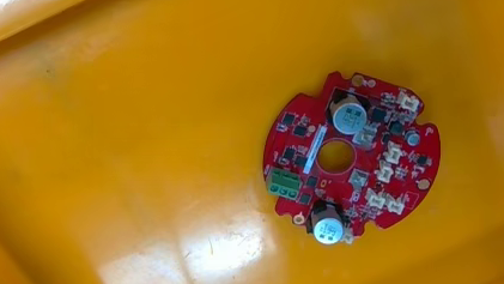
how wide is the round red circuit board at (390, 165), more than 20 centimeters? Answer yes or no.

no

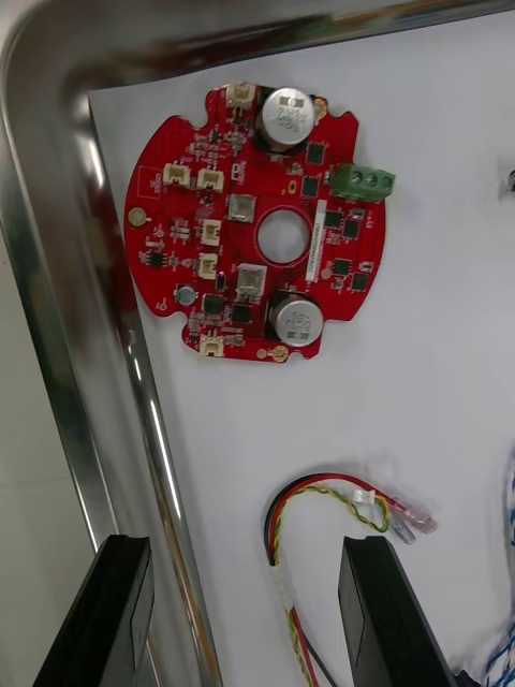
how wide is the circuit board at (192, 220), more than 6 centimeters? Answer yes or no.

yes

